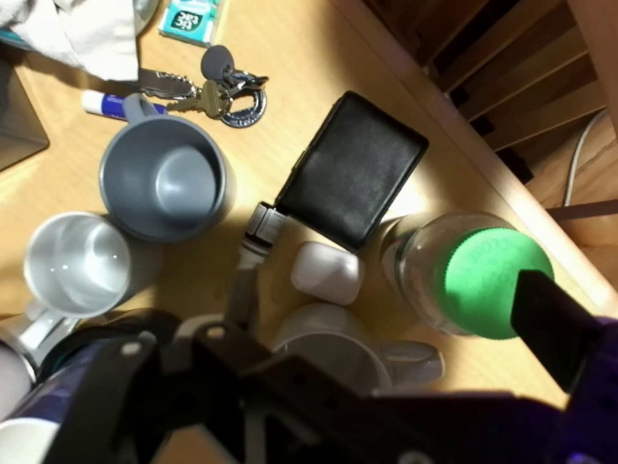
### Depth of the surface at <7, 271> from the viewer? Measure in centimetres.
It's about 41.2 cm away.

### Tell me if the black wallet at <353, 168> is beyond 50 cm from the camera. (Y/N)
N

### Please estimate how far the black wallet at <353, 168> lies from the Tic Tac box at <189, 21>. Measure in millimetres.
About 183 mm apart.

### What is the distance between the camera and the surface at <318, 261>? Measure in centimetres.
I'd say 40.1 cm.

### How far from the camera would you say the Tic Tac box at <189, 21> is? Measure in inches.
Maybe 15.4 in.

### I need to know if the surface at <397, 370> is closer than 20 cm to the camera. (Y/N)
N

